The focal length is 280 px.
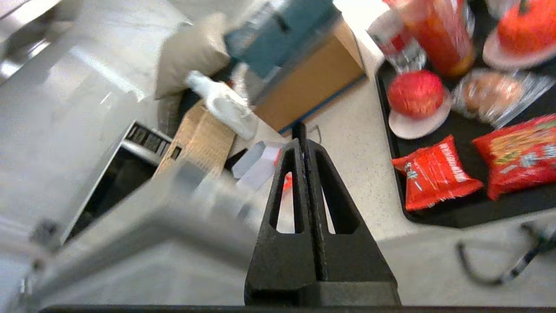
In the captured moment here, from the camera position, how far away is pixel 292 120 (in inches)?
27.67

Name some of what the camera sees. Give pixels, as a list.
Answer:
- black tray (439, 212)
